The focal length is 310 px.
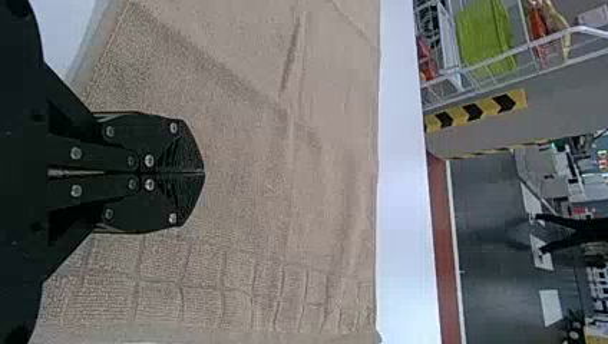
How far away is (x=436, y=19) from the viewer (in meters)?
2.34

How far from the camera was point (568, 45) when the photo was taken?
127.1cm

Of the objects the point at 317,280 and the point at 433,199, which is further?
the point at 433,199

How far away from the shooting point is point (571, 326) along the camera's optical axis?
6758 millimetres

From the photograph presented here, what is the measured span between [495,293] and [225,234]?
4.09m

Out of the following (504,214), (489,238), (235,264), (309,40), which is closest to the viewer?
(235,264)

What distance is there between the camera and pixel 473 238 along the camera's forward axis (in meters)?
3.24

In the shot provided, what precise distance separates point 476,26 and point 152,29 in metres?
1.65

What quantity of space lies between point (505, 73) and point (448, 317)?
1848 millimetres

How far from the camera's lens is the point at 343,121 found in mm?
385

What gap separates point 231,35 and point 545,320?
6853 millimetres

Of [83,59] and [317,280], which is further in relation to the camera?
[317,280]

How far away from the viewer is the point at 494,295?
3.38 m

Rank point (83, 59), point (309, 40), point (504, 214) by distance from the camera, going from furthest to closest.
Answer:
point (504, 214), point (309, 40), point (83, 59)

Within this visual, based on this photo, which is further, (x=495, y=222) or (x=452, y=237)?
(x=495, y=222)

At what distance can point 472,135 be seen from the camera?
2.36 m

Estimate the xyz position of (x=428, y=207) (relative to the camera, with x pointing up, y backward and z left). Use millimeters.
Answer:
(-62, -528, -203)

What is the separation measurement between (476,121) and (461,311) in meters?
1.62

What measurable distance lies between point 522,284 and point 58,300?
5.66m

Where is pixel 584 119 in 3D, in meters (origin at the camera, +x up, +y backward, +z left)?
(0.337, -2.038, -1.820)

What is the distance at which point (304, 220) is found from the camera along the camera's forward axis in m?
0.31

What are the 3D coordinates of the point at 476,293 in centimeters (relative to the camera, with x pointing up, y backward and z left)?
(-119.4, -300.9, -163.7)

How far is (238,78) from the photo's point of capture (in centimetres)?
26.5
